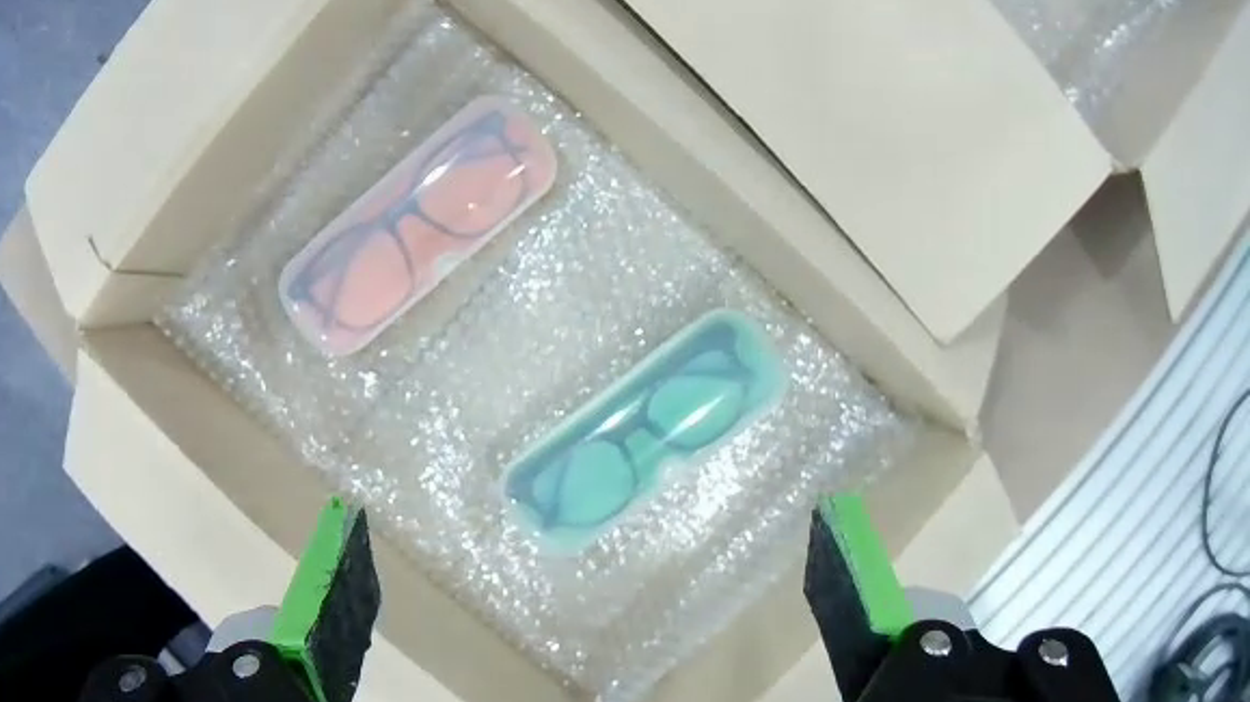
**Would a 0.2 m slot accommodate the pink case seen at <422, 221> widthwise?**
yes

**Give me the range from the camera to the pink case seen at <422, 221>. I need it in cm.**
42.3

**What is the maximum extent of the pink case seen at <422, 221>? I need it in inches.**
6.8

